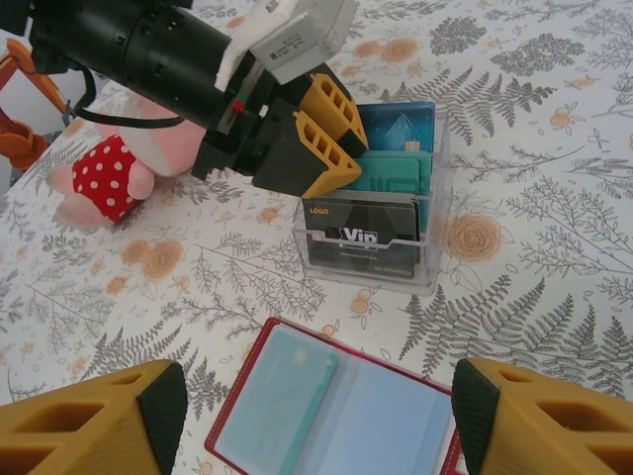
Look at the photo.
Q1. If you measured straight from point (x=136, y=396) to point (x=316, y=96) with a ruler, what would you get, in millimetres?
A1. 216 millimeters

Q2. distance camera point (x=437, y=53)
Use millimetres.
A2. 408 millimeters

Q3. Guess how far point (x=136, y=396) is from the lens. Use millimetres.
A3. 72 millimeters

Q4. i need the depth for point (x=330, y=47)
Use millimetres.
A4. 183 millimeters

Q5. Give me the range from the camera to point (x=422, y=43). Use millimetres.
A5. 425 millimeters

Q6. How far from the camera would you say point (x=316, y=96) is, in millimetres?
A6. 249 millimeters

